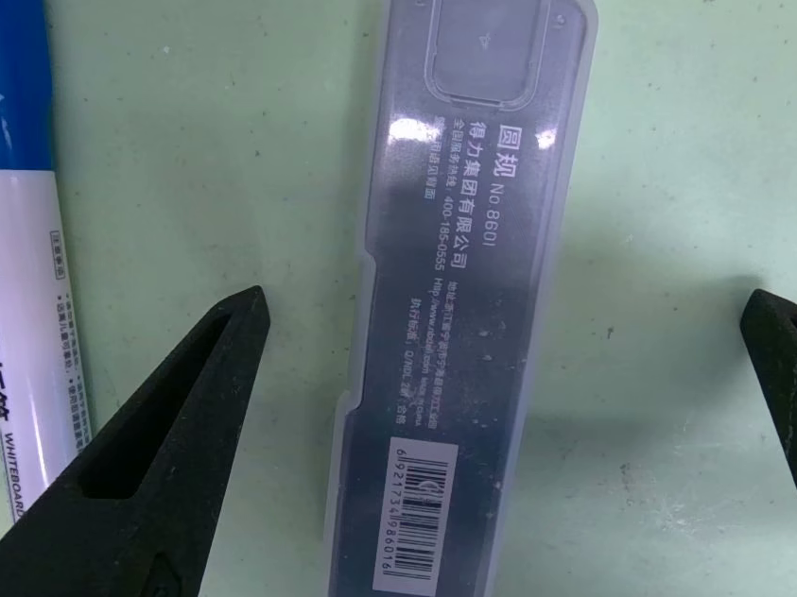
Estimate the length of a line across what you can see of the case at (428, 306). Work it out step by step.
Actual size ≈ 3.2 cm
Edge pixels: (359, 298), (539, 319)
Size in pixels = √((539 - 359)² + (319 - 298)²) = 181 px
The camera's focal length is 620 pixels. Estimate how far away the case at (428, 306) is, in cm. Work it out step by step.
Depth = focal length · actual size / size in pixels = 620 · 3.2 / 181 = 11.0 cm
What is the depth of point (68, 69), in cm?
11.3
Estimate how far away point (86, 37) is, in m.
0.111
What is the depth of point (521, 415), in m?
0.114
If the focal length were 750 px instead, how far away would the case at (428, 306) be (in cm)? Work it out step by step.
Depth = focal length · actual size / size in pixels = 750 · 3.2 / 181 = 13.3 cm
